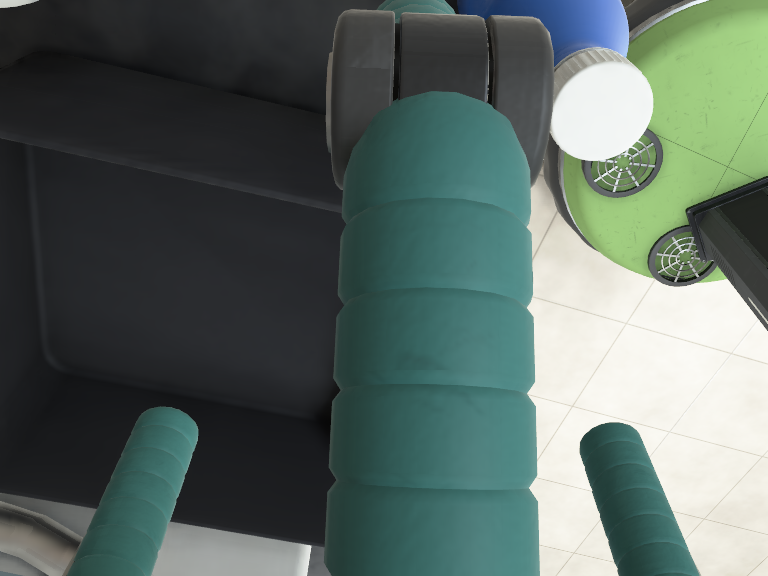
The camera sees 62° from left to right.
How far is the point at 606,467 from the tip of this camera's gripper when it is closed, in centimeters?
5.3

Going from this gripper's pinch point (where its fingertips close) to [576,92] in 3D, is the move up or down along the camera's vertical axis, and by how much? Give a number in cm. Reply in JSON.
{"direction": "up", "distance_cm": 7.3}

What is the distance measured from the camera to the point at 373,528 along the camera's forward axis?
1.47 inches

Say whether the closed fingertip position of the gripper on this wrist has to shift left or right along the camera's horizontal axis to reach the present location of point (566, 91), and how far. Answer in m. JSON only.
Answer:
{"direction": "right", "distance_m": 0.057}

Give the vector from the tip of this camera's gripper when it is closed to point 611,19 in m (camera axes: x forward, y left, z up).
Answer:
(0.128, -0.089, 0.117)

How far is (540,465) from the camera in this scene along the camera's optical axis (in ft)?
6.307

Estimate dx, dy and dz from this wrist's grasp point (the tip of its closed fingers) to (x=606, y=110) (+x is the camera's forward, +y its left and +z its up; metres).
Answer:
(0.083, -0.071, 0.068)

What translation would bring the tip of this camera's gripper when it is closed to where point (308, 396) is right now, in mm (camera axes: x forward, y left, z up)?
(476, 73, -93)

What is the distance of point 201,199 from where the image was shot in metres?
0.498

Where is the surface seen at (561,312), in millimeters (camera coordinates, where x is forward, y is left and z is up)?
(1616, -445, -61)

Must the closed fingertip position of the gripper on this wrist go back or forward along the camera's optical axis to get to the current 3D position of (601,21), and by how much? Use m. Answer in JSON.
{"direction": "forward", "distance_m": 0.121}

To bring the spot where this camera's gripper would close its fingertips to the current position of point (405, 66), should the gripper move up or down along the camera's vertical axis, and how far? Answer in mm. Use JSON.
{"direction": "up", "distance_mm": 24}

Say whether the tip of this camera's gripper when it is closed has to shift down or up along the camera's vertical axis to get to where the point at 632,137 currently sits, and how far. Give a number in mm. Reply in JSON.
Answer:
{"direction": "up", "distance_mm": 60}

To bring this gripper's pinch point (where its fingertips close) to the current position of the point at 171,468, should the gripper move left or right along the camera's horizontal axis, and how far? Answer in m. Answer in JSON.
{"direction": "left", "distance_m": 0.046}

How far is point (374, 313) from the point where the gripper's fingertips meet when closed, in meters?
0.090

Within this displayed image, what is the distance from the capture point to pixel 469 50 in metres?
0.045

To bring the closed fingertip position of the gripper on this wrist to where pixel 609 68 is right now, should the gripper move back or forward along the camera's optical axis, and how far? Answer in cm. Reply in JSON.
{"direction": "forward", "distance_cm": 7.5}

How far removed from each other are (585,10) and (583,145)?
0.069m

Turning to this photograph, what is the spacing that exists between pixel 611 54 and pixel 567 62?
1.4 centimetres
